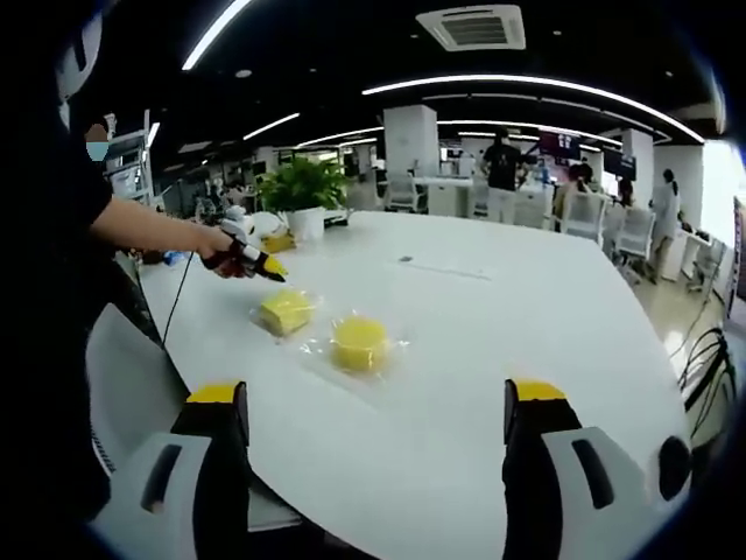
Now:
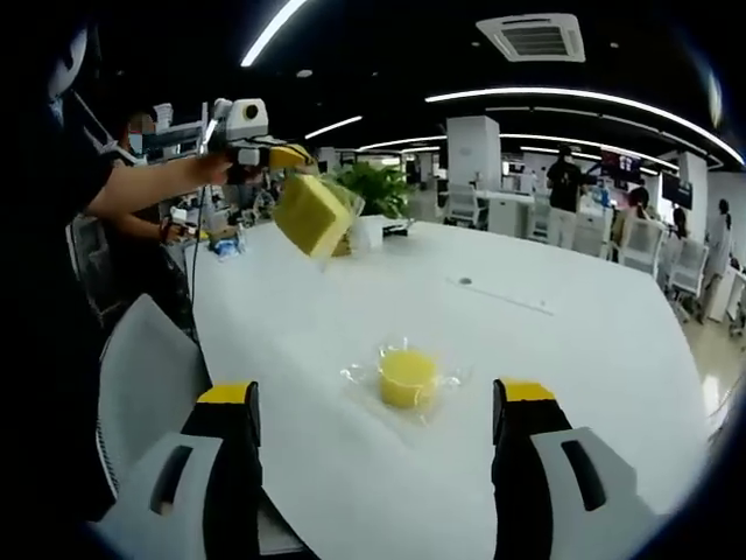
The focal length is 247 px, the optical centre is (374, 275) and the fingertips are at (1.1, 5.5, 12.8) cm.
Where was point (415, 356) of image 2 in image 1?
[364, 323]
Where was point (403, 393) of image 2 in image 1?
[357, 357]
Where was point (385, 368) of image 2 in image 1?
[338, 337]
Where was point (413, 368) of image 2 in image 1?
[362, 332]
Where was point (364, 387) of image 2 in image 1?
[322, 358]
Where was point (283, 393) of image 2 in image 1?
[251, 375]
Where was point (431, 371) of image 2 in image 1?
[381, 334]
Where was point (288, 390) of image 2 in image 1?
[255, 371]
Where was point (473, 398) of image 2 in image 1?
[424, 355]
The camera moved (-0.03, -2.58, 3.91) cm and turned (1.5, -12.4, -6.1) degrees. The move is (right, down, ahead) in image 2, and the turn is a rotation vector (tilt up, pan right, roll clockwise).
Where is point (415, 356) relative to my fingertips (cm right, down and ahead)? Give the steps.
In image 1: (364, 323)
Lens distortion: too large to triangulate
Depth ≈ 31.9 cm
Right of the camera ≈ 5.5 cm
Down from the camera ≈ 10.9 cm
From the fingertips = (right, down, depth) - fingertips = (5.5, 10.9, 31.9) - (1.1, 5.5, 12.8) = (4.4, 5.4, 19.1) cm
Between the fingers? no
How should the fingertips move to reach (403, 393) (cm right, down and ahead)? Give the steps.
In image 1: (357, 357)
Lens distortion: too large to triangulate
Depth ≈ 27.6 cm
Right of the camera ≈ 3.5 cm
Down from the camera ≈ 14.4 cm
From the fingertips = (right, down, depth) - fingertips = (3.5, 14.4, 27.6) - (1.1, 5.5, 12.8) = (2.4, 8.9, 14.8) cm
Between the fingers? no
